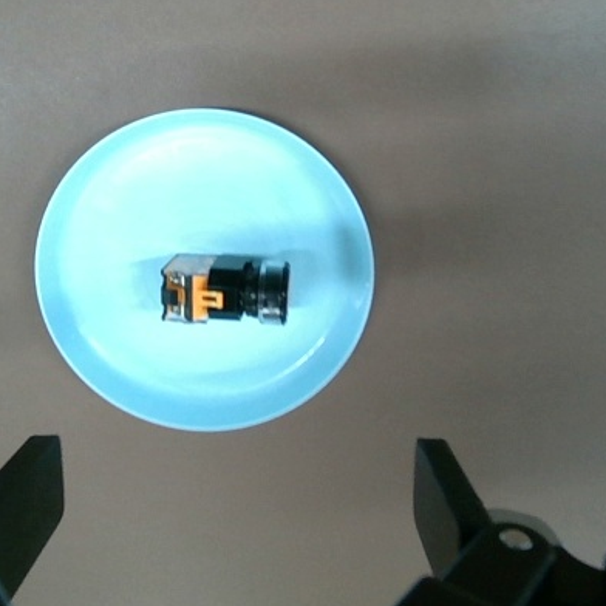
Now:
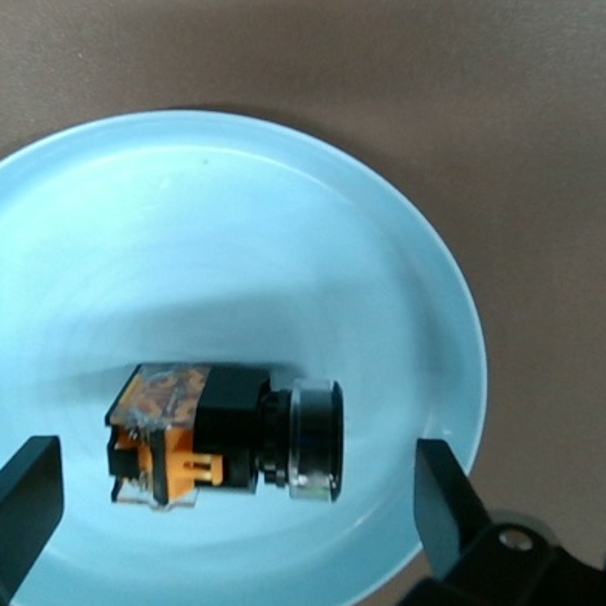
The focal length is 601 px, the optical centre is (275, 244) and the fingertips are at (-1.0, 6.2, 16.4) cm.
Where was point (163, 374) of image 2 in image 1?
[191, 257]
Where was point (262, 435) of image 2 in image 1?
[244, 284]
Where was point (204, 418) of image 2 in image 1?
[214, 274]
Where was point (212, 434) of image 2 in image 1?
[217, 282]
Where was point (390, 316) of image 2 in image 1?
[323, 234]
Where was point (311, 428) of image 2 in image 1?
[270, 284]
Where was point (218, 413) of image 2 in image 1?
[222, 271]
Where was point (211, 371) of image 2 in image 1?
[218, 257]
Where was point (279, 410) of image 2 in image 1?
[254, 273]
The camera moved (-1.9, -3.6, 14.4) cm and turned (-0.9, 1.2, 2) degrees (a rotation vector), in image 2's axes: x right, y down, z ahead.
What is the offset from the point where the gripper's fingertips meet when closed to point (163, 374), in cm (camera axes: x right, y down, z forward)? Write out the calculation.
Same point in image 1: (191, 257)
Lens distortion: small
Without the rotation = (191, 257) rotated by (0.9, -1.2, -2) degrees = (178, 251)
Shift in y = 251 - 374 = -123 px
Pixels from centre = 251 - 244 = 7 px
Depth = (focal length * move down - pixels from centre * move ahead) / shift = (601 * (-3.6) - 7 * 14.4) / (-123) = (-2163.6 - 100.8) / (-123) = -2264.4 / (-123) = 18.4 cm
Right of the camera = (x - centre x) * depth / focal length = (163 - 275) * 18.4 / 601 = -3.4 cm
Down from the camera = (y - centre y) * depth / focal length = (374 - 244) * 18.4 / 601 = 4.0 cm
Offset = (right, down, depth) - fingertips = (-3.4, 4.0, 18.4) - (-1.0, 6.2, 16.4) = (-2.4, -2.2, 2.0) cm
If I closed now, would that point be between the fingertips? no
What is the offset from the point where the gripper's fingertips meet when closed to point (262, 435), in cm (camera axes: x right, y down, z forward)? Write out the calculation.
Same point in image 1: (244, 284)
Lens distortion: small
Without the rotation = (244, 284) rotated by (0.9, -1.2, -2) degrees = (233, 276)
Shift in y = 276 - 435 = -159 px
Pixels from centre = 276 - 244 = 32 px
Depth = (focal length * move down - pixels from centre * move ahead) / shift = (601 * (-3.6) - 32 * 14.4) / (-159) = (-2163.6 - 460.8) / (-159) = -2624.4 / (-159) = 16.5 cm
Right of the camera = (x - centre x) * depth / focal length = (262 - 275) * 16.5 / 601 = -0.4 cm
Down from the camera = (y - centre y) * depth / focal length = (435 - 244) * 16.5 / 601 = 5.2 cm
Offset = (right, down, depth) - fingertips = (-0.4, 5.2, 16.5) - (-1.0, 6.2, 16.4) = (0.6, -1.0, 0.1) cm
If I closed now, would that point be between the fingertips? yes
